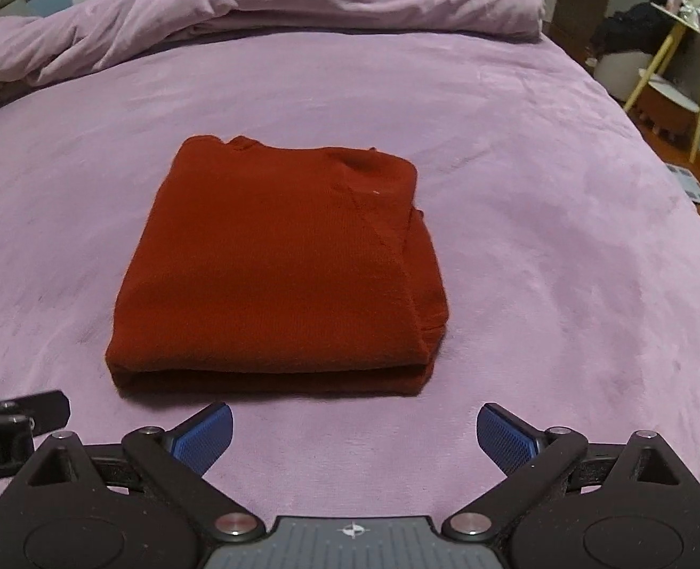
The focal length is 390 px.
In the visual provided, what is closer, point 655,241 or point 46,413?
point 46,413

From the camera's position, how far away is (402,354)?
0.239 metres

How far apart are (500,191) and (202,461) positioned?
1.232ft

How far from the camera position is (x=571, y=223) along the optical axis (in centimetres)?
35.6

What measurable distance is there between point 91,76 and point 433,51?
2.494 ft

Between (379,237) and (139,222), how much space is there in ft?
0.824

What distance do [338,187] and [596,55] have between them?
235.3 centimetres

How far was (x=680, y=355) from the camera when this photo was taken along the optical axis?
251 millimetres

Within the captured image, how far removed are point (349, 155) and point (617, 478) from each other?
359 millimetres

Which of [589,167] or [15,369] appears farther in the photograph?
[589,167]

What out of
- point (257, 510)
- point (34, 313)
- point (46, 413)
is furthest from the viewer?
point (34, 313)

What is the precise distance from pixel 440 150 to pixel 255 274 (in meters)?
0.277

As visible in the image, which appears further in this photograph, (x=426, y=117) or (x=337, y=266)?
(x=426, y=117)

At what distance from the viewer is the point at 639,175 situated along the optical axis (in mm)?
417

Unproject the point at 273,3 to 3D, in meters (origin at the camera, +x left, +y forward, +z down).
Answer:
(0.161, 0.674, -0.596)

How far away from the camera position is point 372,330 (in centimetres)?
24.1

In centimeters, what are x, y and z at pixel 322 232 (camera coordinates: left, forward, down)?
(1.9, 27.9, -3.7)

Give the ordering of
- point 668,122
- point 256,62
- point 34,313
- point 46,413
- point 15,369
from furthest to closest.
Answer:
point 668,122
point 256,62
point 34,313
point 15,369
point 46,413

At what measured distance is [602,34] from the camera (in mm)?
1547

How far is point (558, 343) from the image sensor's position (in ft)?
0.885

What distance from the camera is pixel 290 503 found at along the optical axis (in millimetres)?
206

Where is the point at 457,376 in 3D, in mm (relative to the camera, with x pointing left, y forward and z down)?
(-73, 257, 62)

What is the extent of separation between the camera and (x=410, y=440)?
0.231 meters
